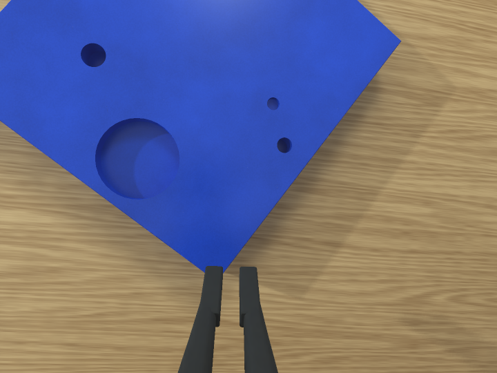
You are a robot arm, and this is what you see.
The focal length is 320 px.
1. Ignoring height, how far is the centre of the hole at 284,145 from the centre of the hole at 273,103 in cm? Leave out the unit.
2.5
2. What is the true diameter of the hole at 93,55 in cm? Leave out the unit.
1.3
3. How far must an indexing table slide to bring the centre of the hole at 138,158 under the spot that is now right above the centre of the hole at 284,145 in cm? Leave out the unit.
8.3
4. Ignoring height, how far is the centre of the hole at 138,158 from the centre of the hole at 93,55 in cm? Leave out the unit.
6.0
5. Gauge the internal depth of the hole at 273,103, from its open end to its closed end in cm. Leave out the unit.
0.4
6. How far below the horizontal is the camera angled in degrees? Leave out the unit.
82
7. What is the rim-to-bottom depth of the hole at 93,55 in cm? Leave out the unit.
1.2
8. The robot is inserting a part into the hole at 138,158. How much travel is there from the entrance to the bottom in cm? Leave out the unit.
1.0
